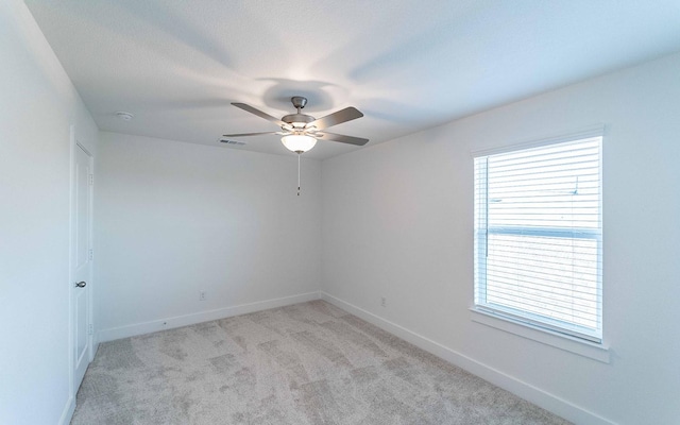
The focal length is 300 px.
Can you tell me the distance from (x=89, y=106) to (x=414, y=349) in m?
4.04

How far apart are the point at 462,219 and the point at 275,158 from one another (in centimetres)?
302

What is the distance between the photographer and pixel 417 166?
3.49 meters

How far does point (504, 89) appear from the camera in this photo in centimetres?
229

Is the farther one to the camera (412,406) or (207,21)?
(412,406)

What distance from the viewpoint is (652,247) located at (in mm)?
1878

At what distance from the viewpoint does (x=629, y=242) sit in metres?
1.97

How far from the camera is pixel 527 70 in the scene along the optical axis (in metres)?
2.00

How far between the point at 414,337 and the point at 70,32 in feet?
12.6

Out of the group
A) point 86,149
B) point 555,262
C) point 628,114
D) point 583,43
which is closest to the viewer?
point 583,43

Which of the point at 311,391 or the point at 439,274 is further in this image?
the point at 439,274

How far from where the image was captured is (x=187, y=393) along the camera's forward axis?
2543 millimetres

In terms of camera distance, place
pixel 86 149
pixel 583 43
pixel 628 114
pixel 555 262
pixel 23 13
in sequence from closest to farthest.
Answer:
pixel 23 13 < pixel 583 43 < pixel 628 114 < pixel 555 262 < pixel 86 149

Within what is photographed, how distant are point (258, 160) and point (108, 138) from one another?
1832mm

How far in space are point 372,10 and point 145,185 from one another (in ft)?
11.7

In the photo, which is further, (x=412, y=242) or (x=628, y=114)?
(x=412, y=242)

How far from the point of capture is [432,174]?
3303 mm

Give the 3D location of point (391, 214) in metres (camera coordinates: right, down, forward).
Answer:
(0.67, 0.02, 3.88)

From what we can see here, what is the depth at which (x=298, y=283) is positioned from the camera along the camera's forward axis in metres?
5.03

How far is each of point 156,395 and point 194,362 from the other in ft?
1.79

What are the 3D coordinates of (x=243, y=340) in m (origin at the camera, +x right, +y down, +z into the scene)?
(-1.15, 1.53, 3.56)

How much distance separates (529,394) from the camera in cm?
244

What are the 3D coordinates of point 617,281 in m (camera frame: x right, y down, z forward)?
(1.87, 0.46, 2.01)
